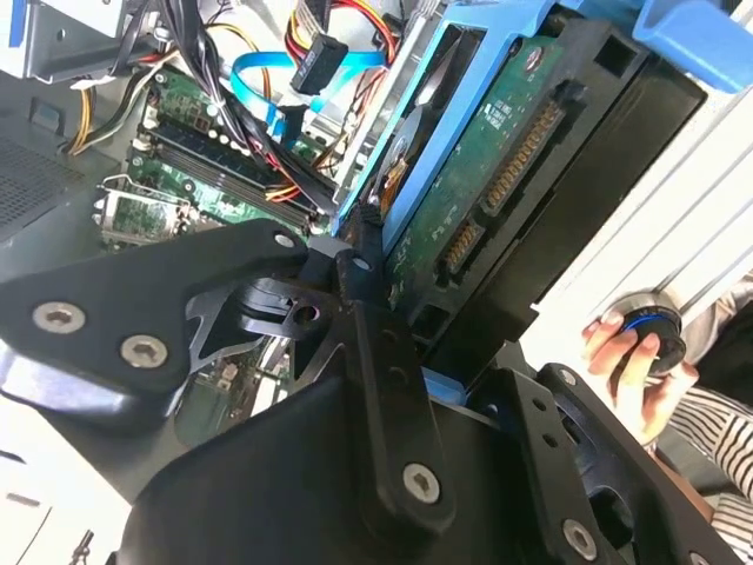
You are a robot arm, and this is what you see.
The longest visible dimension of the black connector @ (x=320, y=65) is 2.4 centimeters.
